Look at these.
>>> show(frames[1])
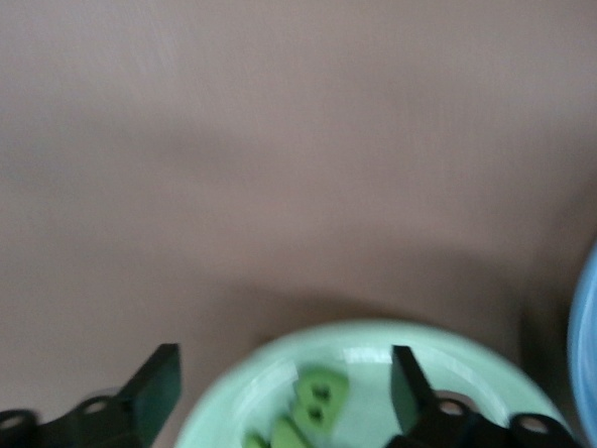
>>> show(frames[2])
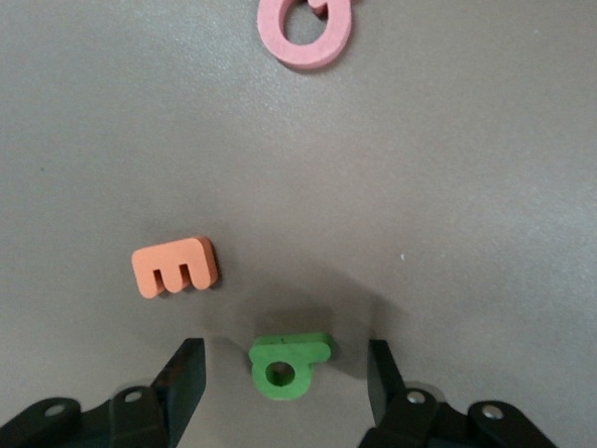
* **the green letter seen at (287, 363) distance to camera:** 15.3 cm
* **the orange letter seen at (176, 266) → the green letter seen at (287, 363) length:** 5.8 cm
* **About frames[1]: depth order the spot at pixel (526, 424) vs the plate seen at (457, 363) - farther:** the plate seen at (457, 363)
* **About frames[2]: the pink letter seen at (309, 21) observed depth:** 14.1 cm
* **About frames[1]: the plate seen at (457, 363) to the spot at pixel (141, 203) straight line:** 17.1 cm
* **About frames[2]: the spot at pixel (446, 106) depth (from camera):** 13.8 cm
